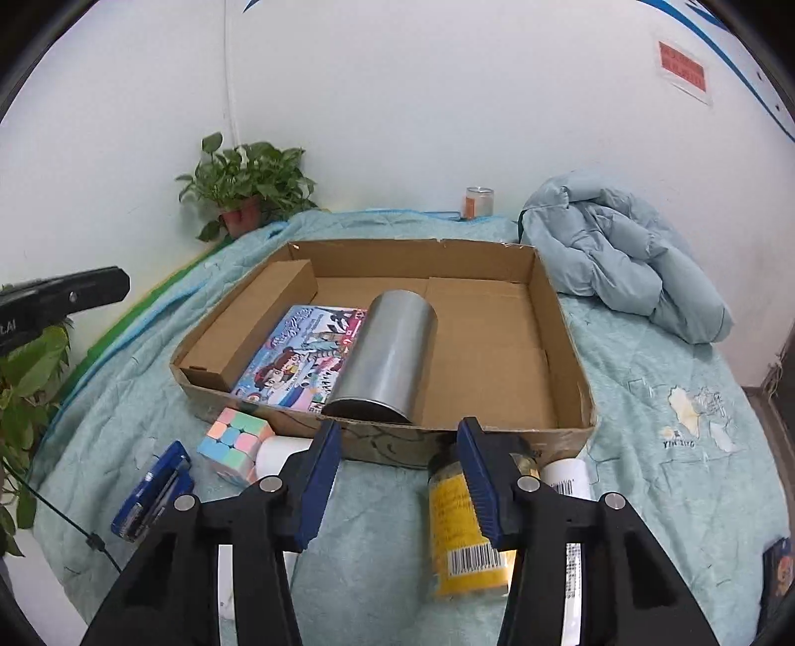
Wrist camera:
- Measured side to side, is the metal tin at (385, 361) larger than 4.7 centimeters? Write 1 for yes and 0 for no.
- 1
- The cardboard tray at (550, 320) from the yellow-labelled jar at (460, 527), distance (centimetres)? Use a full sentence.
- The segment joining the cardboard tray at (550, 320) and the yellow-labelled jar at (460, 527) has a length of 27.7 centimeters.
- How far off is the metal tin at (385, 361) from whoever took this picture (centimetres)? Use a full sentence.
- The distance from the camera to the metal tin at (385, 361) comes out to 25.5 centimeters.
